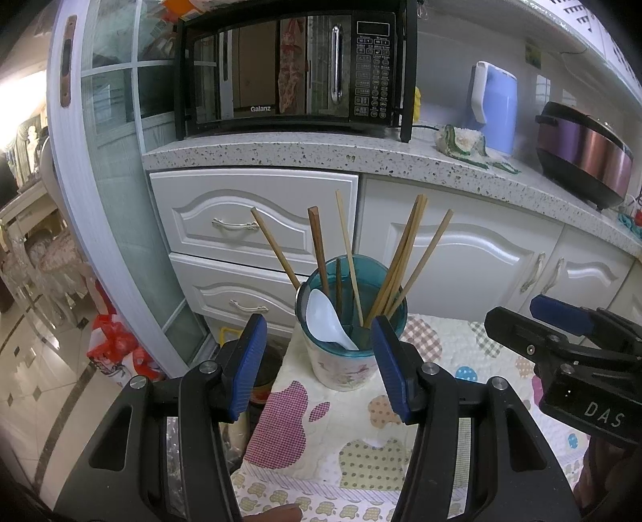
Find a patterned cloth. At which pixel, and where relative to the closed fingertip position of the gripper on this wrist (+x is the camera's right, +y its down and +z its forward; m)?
(344, 453), offset (0.033, 0.193, 0.099)

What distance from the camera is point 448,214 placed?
216 millimetres

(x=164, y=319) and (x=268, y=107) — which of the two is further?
(x=164, y=319)

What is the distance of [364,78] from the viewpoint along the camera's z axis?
1.143 ft

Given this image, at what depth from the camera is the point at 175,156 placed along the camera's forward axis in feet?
1.33

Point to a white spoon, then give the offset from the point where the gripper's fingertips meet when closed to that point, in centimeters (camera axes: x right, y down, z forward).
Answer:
(327, 319), offset (1.1, 2.5, 12.8)

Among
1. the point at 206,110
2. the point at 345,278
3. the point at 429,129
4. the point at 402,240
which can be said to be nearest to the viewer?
the point at 402,240

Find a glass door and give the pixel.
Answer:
[120,160]

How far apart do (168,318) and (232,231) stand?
1.361 feet

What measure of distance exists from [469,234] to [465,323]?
6.46 inches

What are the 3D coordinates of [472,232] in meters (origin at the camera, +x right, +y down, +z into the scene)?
(0.282, -0.055, 0.387)

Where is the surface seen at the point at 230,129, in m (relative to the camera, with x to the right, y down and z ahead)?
(-0.213, -0.322, 0.513)

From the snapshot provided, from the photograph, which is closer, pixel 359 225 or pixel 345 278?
pixel 345 278

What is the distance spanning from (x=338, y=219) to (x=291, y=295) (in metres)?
0.21

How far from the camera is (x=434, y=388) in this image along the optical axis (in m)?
0.07

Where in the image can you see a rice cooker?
(581, 157)

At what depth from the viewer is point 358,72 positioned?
0.34m

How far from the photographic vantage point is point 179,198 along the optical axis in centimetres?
46.2

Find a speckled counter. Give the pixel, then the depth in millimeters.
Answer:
[321,154], 355 millimeters

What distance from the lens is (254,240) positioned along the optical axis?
1.582 feet

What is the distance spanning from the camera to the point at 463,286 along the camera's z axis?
0.46 meters

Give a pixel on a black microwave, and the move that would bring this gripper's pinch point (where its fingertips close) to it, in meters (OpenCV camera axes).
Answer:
[297,72], offset (-0.039, -0.395, 0.237)

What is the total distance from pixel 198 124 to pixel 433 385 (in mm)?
641
